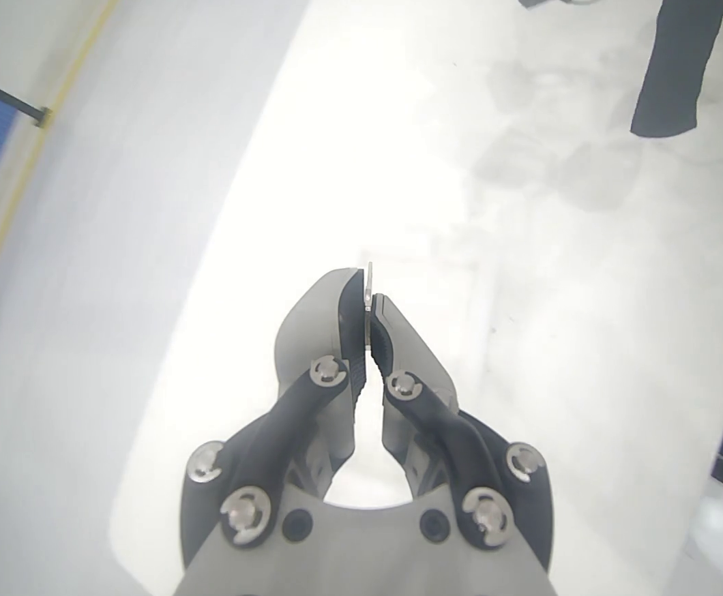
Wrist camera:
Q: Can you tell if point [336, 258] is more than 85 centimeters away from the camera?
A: no
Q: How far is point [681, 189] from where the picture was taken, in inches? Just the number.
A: 11.1
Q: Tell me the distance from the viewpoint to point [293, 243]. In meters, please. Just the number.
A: 0.417
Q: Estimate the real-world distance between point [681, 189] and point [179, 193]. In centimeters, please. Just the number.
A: 169.0
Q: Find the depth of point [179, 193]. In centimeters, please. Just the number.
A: 148.3
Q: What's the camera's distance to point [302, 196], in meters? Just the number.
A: 0.424
